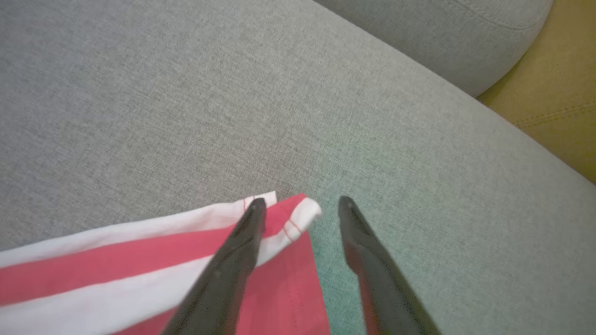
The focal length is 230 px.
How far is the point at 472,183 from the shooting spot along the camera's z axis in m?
0.16

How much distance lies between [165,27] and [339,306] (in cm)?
19.8

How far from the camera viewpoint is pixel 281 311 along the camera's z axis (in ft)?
0.41

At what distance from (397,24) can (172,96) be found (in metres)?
0.24

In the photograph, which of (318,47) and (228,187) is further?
(318,47)

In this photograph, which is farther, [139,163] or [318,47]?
[318,47]

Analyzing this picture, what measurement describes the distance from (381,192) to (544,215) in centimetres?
13.6

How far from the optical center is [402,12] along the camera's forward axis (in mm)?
233

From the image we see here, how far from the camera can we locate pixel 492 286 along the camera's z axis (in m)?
0.15

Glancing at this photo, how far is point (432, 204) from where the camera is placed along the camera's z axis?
0.15m

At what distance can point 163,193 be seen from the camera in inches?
4.98

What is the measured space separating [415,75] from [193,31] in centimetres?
15.1

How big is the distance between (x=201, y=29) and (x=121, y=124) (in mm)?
76

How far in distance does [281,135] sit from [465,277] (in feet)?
0.49

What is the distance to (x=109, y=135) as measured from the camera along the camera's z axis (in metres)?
0.13

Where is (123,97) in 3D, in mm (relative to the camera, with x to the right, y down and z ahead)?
(-100, -51, 129)

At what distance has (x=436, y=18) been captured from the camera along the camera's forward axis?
0.753 ft

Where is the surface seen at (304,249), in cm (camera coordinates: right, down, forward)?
(0.4, 3.6, 13.3)

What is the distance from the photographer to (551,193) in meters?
0.17

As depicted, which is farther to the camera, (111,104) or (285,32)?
(285,32)

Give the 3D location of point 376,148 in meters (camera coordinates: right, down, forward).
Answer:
(0.051, -0.025, 0.148)
